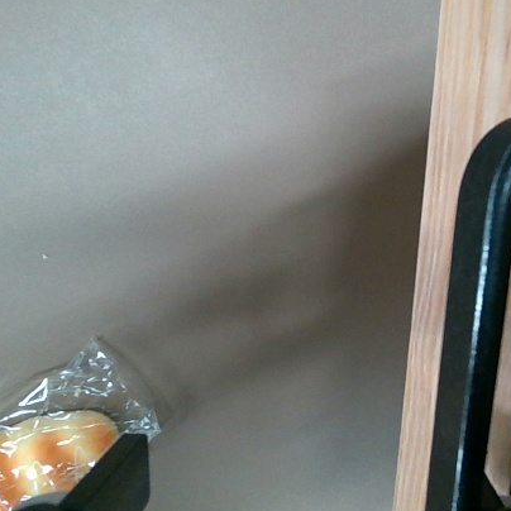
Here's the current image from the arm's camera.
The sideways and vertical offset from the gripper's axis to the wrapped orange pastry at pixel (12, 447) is 19 centimeters left and 9 centimeters down.
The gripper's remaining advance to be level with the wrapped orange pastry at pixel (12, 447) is 14 centimeters.
